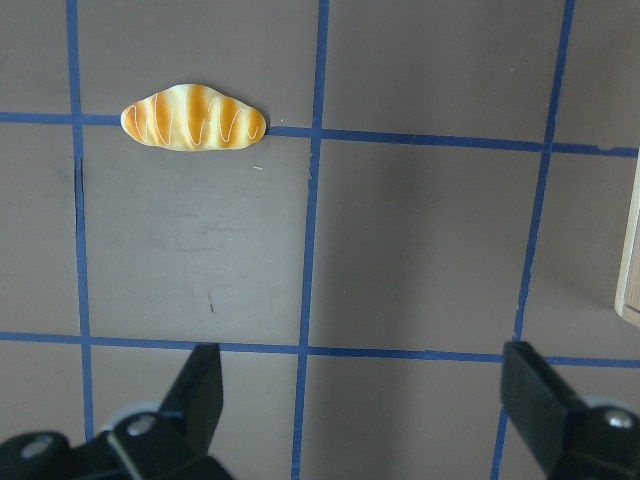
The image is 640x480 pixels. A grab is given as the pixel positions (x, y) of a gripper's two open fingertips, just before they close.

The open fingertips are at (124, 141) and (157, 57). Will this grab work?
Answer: No

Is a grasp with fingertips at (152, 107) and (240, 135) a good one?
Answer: No

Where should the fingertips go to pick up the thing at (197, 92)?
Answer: [[194, 75], [200, 161]]

